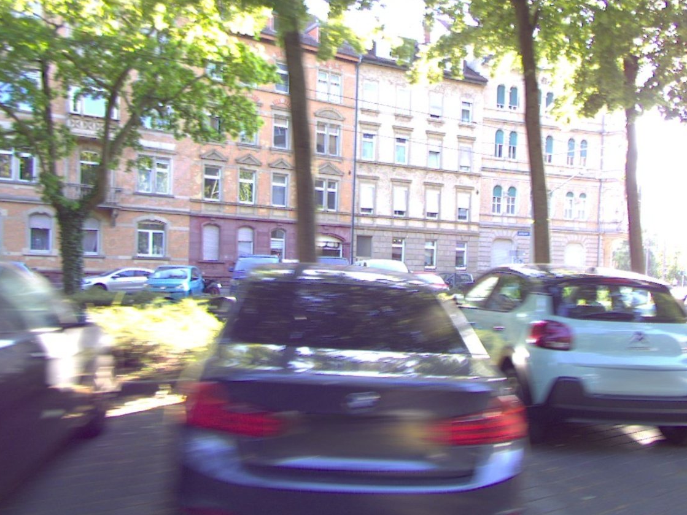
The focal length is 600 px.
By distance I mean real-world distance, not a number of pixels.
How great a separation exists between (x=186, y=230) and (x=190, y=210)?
1163mm

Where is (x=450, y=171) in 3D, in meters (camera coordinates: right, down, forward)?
(8.14, -6.23, 46.19)

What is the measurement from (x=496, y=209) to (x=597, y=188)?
9748 millimetres

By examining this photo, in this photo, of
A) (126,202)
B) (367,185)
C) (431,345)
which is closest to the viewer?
(431,345)

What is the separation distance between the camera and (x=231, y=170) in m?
37.6

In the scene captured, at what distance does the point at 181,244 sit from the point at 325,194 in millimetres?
10617

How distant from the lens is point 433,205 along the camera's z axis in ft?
150

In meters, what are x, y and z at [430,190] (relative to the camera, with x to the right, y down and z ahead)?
(6.51, -4.77, 45.44)

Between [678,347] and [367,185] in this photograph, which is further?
[367,185]

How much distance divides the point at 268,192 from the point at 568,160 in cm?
2640

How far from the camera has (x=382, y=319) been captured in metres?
3.17

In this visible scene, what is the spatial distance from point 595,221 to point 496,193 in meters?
9.70

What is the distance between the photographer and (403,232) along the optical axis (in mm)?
44464

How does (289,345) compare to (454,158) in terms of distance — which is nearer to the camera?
(289,345)

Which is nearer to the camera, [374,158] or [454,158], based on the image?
[374,158]

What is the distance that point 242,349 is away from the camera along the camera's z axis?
2720 mm

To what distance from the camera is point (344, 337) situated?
2.95 meters

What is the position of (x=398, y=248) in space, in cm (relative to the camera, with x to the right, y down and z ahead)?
(406, -64, 4451)

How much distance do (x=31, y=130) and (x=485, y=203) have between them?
35502 millimetres

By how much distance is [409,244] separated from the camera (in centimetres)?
4470

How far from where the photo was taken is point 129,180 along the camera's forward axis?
1350 inches

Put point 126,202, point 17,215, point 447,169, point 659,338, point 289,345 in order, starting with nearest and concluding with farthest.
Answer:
point 289,345
point 659,338
point 17,215
point 126,202
point 447,169

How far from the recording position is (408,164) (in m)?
44.6
